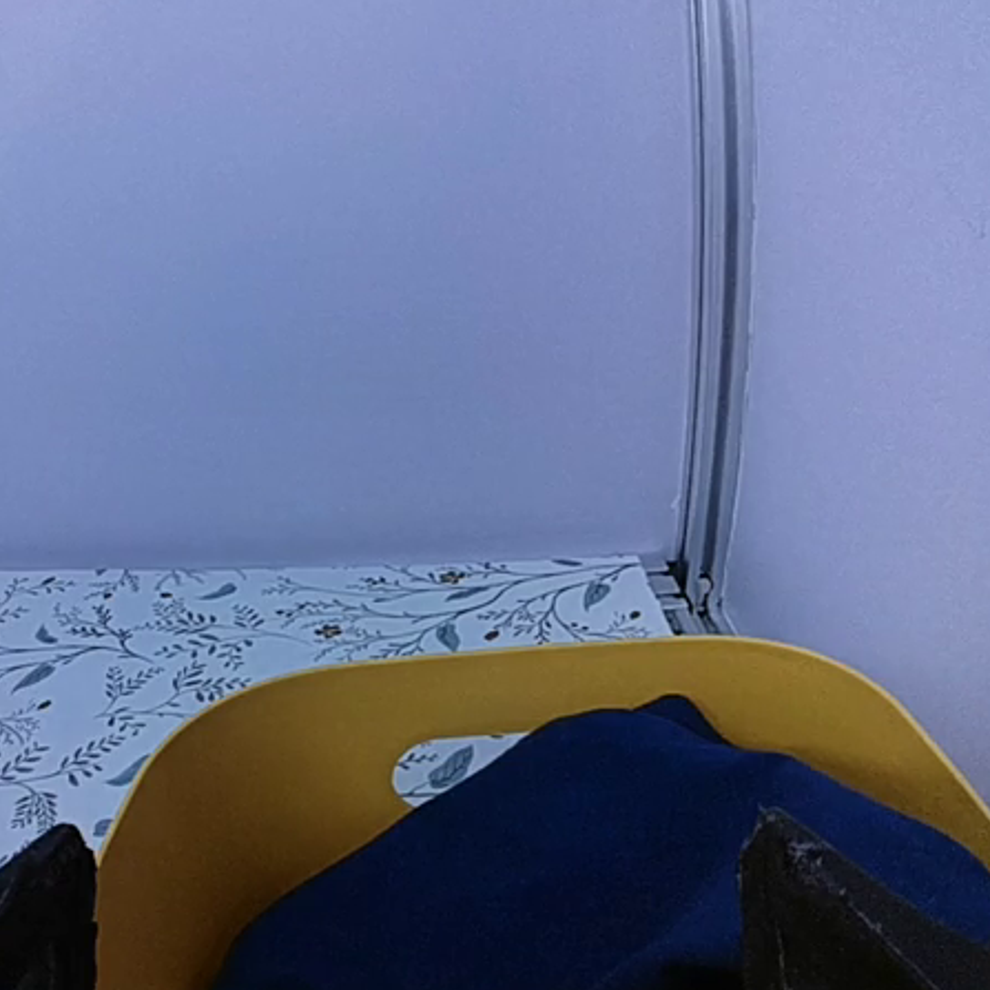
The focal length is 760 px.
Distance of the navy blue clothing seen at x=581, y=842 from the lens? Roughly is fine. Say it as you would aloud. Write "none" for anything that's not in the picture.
seven inches
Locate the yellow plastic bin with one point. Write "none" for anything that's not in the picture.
x=315, y=798
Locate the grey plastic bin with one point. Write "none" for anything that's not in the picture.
none
